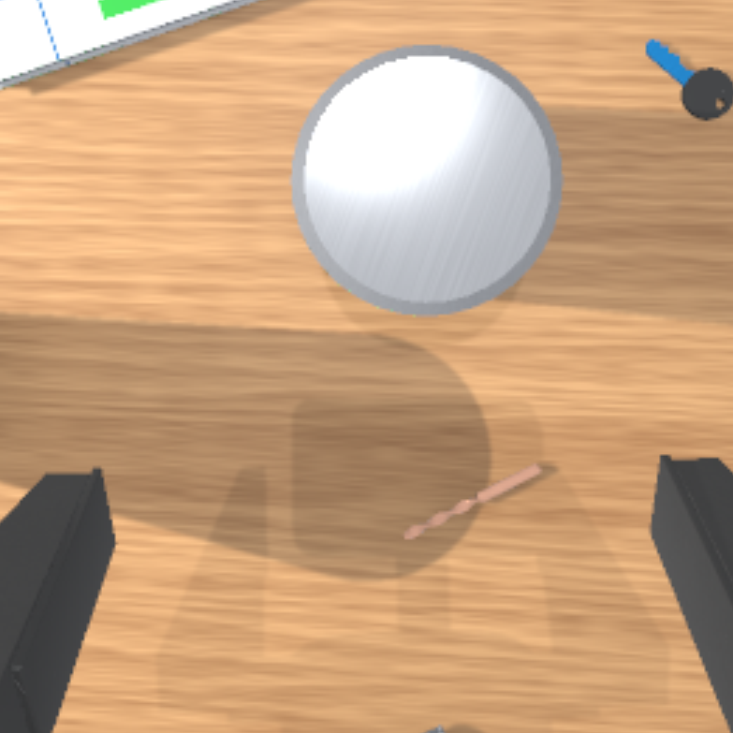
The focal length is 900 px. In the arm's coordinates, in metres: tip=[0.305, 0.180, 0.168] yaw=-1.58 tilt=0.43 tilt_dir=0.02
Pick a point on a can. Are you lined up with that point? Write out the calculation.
Can: pixel (428, 181)
Spot straight below the gripper: (384, 335)
Offset right in the picture ≈ 0.013 m
Offset up in the picture ≈ 0.055 m
Picture right, in the arm's axes = (cos(yaw), sin(yaw)) = (cos(-1.58), sin(-1.58)) = (-0.009, -1.000)
Picture up, in the arm's axes = (-sin(yaw), cos(yaw)) = (1.000, -0.009)
Move = offset right * picture right + offset up * picture up = 0.013 * (-0.009, -1.000) + 0.055 * (1.000, -0.009) = (0.055, -0.013) m
Target = tip + move = (0.305, 0.180) + (0.055, -0.013) = (0.360, 0.167) m
Distance to move = sqrt(0.055^2 + (-0.013)^2) = 0.057 m
Lined up (within 0.02 m)? 0.057 >= 0.02, so no
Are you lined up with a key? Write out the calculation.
Key: pixel (695, 85)
Spot straight below the gripper: (384, 335)
Offset right in the picture ≈ 0.121 m
Offset up in the picture ≈ 0.093 m
Picture right, in the arm's axes = (cos(yaw), sin(yaw)) = (cos(-1.58), sin(-1.58)) = (-0.009, -1.000)
Picture up, in the arm's axes = (-sin(yaw), cos(yaw)) = (1.000, -0.009)
Move = offset right * picture right + offset up * picture up = 0.121 * (-0.009, -1.000) + 0.093 * (1.000, -0.009) = (0.092, -0.122) m
Target = tip + move = (0.305, 0.180) + (0.092, -0.122) = (0.397, 0.058) m
Distance to move = sqrt(0.092^2 + (-0.122)^2) = 0.153 m
Lined up (within 0.02 m)? 0.153 >= 0.02, so no
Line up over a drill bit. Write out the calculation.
Drill bit: pixel (481, 498)
Spot straight below the gripper: (384, 335)
Offset right in the picture ≈ 0.036 m
Offset up in the picture ≈ -0.064 m
Picture right, in the arm's axes = (cos(yaw), sin(yaw)) = (cos(-1.58), sin(-1.58)) = (-0.009, -1.000)
Picture up, in the arm's axes = (-sin(yaw), cos(yaw)) = (1.000, -0.009)
Move = offset right * picture right + offset up * picture up = 0.036 * (-0.009, -1.000) + (-0.064) * (1.000, -0.009) = (-0.064, -0.035) m
Target = tip + move = (0.305, 0.180) + (-0.064, -0.035) = (0.241, 0.145) m
Distance to move = sqrt((-0.064)^2 + (-0.035)^2) = 0.073 m
Already lined up (within 0.02 m)? 0.073 >= 0.02, so no
